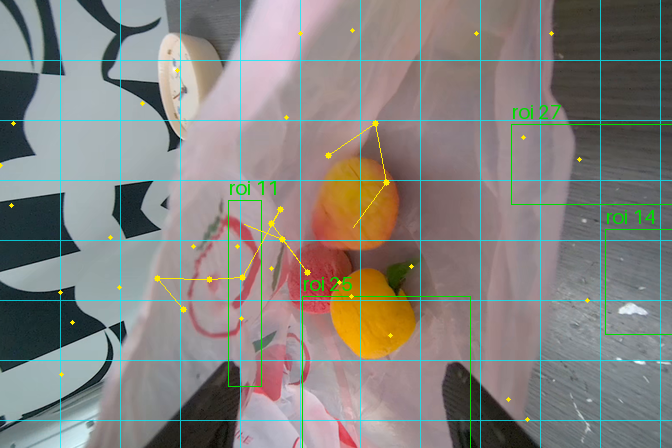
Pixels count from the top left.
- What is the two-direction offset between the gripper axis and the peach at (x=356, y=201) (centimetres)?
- 0.3 cm to the right, then 0.6 cm up
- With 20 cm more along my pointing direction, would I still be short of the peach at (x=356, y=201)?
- no
